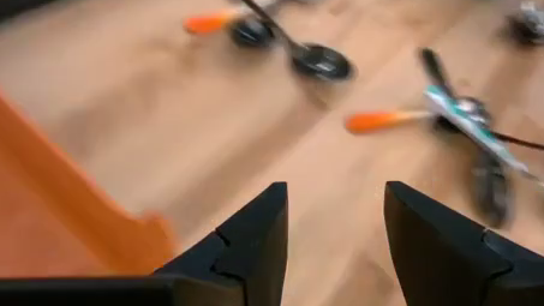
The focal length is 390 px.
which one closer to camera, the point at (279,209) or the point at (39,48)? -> the point at (279,209)
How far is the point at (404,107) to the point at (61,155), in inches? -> 11.4 inches
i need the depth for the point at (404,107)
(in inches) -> 14.5 inches
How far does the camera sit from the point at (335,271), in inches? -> 11.0 inches
